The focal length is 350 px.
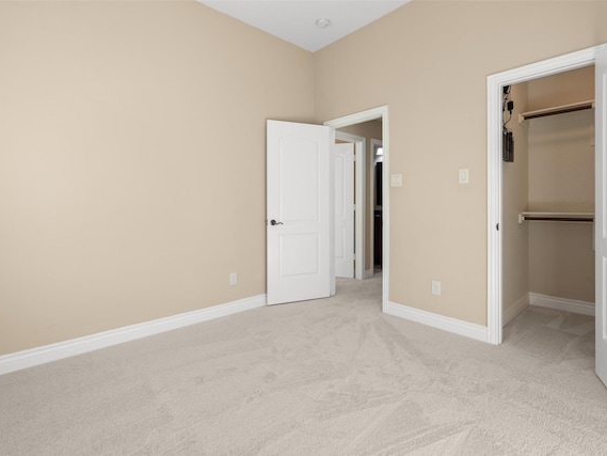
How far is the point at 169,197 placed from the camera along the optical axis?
3.23 metres

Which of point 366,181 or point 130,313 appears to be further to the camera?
point 366,181

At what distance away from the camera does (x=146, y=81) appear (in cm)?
306

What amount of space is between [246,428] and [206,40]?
337 cm

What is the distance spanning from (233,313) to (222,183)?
1.36m

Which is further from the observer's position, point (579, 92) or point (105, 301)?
point (579, 92)

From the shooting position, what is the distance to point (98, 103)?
2.80 metres

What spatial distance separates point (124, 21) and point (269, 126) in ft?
5.17

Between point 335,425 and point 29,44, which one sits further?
point 29,44

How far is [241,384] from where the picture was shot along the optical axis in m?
2.18

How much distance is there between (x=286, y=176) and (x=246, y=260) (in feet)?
3.40

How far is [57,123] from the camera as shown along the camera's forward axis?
262 cm

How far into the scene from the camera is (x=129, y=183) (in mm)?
2985

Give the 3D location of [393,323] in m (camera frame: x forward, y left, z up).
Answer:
(3.30, -0.85, -0.90)

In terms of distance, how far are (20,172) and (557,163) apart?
485 centimetres

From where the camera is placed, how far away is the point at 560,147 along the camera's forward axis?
12.0ft

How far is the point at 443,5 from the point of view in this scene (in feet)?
10.0

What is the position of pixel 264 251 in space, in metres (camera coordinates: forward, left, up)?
(4.01, 0.45, -0.27)

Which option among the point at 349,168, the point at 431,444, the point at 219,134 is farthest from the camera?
the point at 349,168

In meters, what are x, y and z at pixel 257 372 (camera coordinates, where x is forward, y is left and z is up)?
(2.34, 0.30, -0.96)

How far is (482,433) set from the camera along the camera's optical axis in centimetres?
167

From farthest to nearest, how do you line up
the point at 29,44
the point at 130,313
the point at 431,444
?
the point at 130,313
the point at 29,44
the point at 431,444

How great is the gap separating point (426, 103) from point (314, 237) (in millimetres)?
1894
